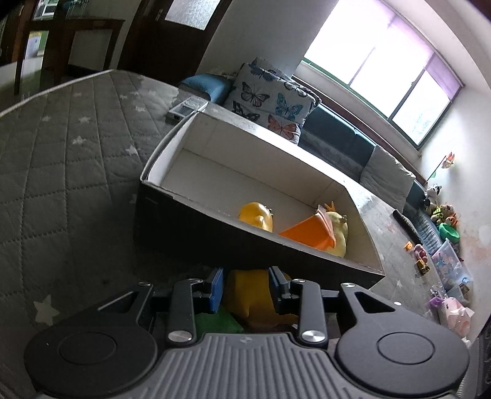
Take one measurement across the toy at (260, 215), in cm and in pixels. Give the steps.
True size ≈ 3.7 cm
Edges: (241, 208), (272, 220)
Size in pixels = √((272 - 241)² + (220 - 208)²) = 33 px
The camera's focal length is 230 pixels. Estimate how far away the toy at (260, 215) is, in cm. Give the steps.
Distance = focal length · true size / size in pixels = 230 · 3.7 / 33 = 25.8 cm
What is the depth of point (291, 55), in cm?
157.0
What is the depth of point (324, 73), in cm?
213.9
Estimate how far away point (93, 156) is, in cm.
24.5
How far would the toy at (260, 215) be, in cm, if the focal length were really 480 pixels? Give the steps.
Distance = focal length · true size / size in pixels = 480 · 3.7 / 33 = 53.8 cm
